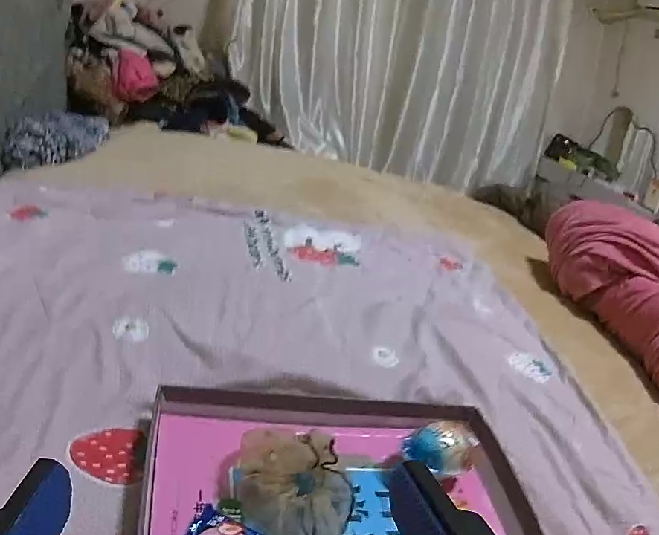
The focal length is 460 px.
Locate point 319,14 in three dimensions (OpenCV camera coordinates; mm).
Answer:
(13, -1369, 2221)

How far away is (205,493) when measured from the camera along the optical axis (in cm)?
29.0

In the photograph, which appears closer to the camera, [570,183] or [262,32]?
[262,32]

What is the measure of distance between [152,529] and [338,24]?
2.532 meters

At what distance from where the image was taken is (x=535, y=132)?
295.4cm

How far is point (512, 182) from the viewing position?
3076 millimetres

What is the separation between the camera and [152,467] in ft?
0.925

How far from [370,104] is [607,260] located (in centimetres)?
193.4

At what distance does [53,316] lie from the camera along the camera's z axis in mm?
403

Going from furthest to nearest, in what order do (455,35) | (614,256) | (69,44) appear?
(455,35) > (69,44) > (614,256)

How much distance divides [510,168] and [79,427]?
3216mm

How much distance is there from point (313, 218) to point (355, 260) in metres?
0.176

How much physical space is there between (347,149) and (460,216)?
137.7cm

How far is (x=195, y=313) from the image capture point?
1.559ft

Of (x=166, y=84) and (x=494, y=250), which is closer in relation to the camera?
(x=494, y=250)

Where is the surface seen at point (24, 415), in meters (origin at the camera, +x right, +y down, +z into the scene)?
(-0.236, 0.112, 0.289)

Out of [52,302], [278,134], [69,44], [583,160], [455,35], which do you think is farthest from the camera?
[583,160]

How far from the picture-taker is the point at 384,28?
237.1 centimetres

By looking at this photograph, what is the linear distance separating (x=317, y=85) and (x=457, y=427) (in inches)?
90.65

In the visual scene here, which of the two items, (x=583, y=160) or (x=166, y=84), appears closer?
(x=166, y=84)

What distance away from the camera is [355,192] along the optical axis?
1.233 m

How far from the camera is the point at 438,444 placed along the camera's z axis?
1.127 ft

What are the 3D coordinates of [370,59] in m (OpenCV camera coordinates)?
(0.276, -1.173, 2.416)
